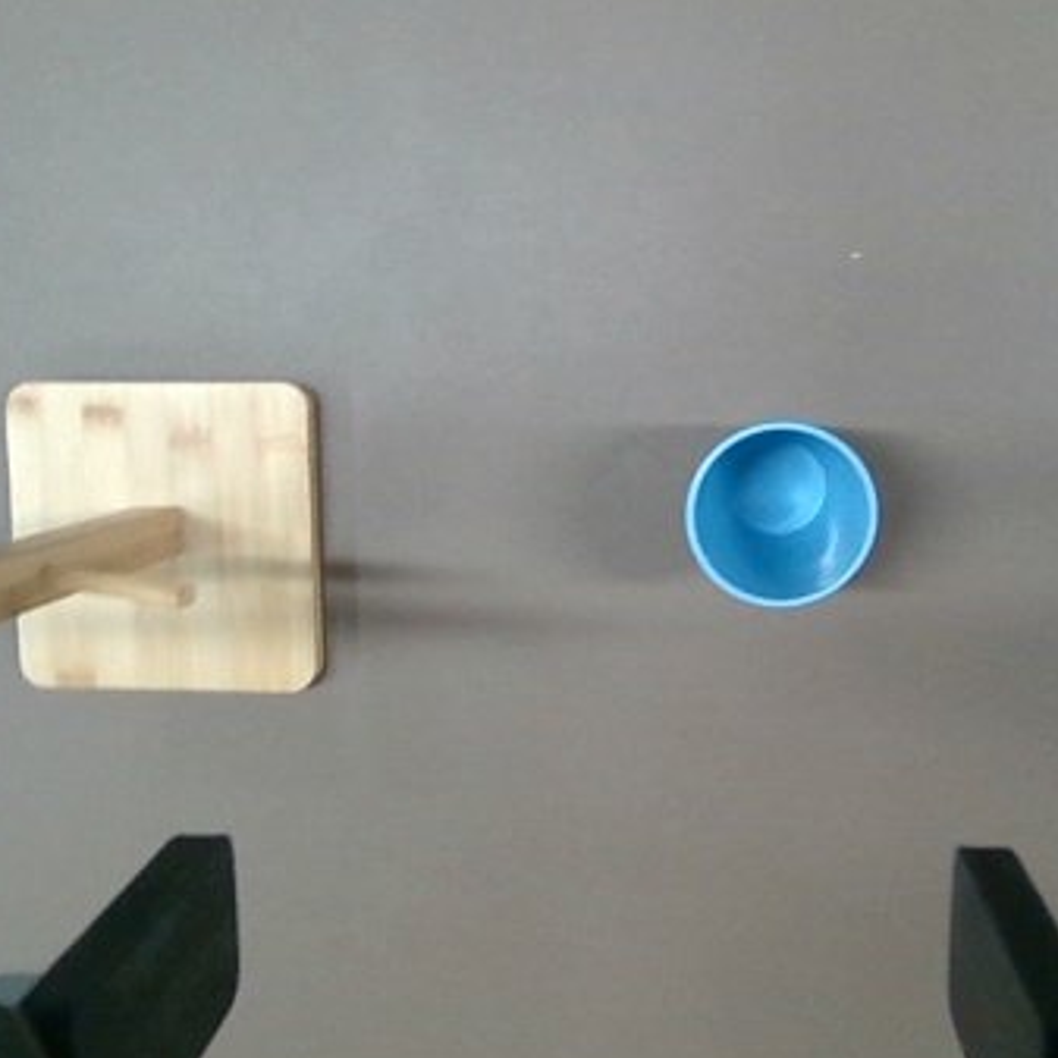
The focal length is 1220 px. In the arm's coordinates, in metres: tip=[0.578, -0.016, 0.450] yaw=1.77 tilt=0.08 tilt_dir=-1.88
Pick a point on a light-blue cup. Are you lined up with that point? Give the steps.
Light-blue cup: pixel (783, 497)
Going straight down, the gripper lands at: (707, 551)
Offset right in the picture ≈ 0.035 m
Offset up in the picture ≈ 0.017 m
Picture right, in the arm's axes = (cos(yaw), sin(yaw)) = (cos(1.77), sin(1.77)) = (-0.198, 0.980)
Picture up, in the arm's axes = (-sin(yaw), cos(yaw)) = (-0.980, -0.198)
Move = offset right × picture right + offset up × picture up = 0.035 × (-0.198, 0.980) + 0.017 × (-0.980, -0.198) = (-0.024, 0.031) m
Target = tip + move = (0.578, -0.016) + (-0.024, 0.031) = (0.554, 0.015) m
Length of the move = √((-0.024)² + 0.031²) = 0.039 m
Lined up (within 0.02 m)? 0.039 ≥ 0.02, so no
